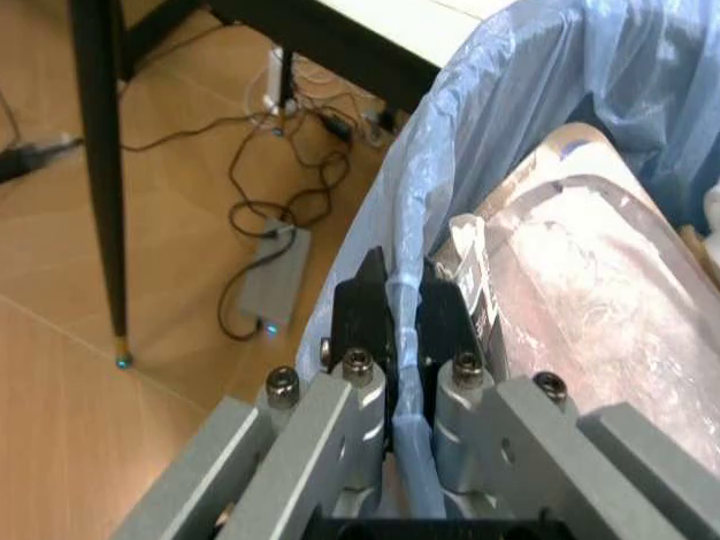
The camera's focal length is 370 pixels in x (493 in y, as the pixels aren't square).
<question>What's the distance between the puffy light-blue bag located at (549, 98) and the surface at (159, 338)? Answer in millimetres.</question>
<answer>About 952 mm, straight-line.</answer>
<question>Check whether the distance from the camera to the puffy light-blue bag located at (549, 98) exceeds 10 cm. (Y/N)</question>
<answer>Y</answer>
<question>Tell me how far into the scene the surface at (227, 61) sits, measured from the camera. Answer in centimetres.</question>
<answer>Somewhere near 144.2 cm.</answer>
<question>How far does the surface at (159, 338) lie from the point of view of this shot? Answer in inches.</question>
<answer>Estimated at 35.5 in.</answer>
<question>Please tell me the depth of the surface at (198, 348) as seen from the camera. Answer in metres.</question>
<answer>I'd say 0.914 m.</answer>
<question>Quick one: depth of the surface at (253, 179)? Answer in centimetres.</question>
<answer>120.5 cm or so.</answer>
